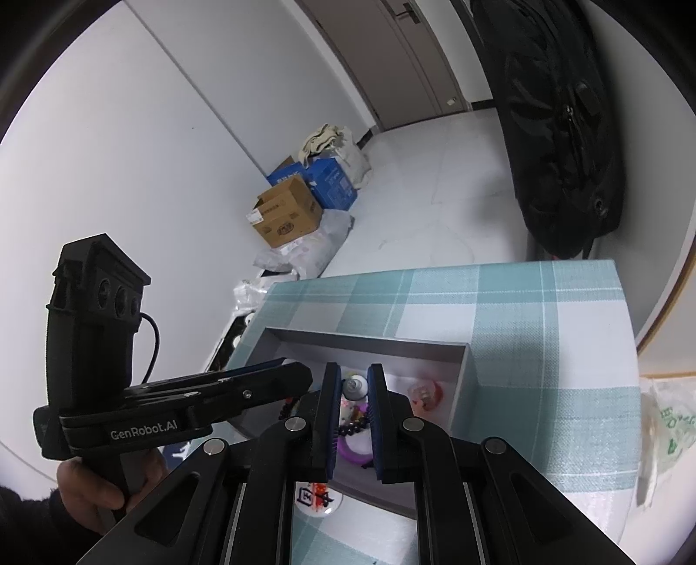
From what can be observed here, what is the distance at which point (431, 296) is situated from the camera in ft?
0.821

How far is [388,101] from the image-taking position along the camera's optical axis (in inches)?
73.23

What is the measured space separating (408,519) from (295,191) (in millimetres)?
1122

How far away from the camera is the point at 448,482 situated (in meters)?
0.053

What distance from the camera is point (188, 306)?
3.109ft

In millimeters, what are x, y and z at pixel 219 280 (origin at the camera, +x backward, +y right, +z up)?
(-1063, -591, 91)

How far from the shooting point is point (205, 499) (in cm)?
4.4

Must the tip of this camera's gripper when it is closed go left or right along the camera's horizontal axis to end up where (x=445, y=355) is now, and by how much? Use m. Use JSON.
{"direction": "right", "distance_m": 0.054}

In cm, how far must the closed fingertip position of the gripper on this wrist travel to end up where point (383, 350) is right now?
5.5

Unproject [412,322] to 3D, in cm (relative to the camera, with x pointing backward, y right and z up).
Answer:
(-24.4, 5.4, -1.9)

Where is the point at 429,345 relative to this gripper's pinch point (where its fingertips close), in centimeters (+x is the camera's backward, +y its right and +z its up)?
(-2.2, 4.3, 1.1)

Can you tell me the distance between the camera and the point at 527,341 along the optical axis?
0.174 metres

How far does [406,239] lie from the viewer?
1.014 m

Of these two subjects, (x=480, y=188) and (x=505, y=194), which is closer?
(x=505, y=194)

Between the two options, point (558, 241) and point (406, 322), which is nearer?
point (406, 322)

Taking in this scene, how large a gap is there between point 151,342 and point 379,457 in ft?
3.545

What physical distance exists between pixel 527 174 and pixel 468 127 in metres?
1.652

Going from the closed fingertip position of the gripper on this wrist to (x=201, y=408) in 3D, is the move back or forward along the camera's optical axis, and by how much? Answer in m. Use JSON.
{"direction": "back", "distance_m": 0.039}

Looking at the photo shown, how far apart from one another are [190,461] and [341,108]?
2.362 meters

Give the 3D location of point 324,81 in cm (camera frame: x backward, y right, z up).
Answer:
(-158.2, -24.0, 174.5)

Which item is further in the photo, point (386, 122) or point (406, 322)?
point (386, 122)

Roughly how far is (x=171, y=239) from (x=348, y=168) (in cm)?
99.4

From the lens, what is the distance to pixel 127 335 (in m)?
0.127

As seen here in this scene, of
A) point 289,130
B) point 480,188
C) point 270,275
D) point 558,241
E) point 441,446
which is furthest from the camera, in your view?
point 289,130

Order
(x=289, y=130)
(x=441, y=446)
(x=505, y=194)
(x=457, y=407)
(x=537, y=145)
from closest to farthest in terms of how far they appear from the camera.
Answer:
(x=441, y=446) < (x=457, y=407) < (x=537, y=145) < (x=505, y=194) < (x=289, y=130)

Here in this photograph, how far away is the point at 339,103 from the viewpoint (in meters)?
1.751

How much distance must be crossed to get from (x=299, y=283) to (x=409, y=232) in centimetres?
76.5
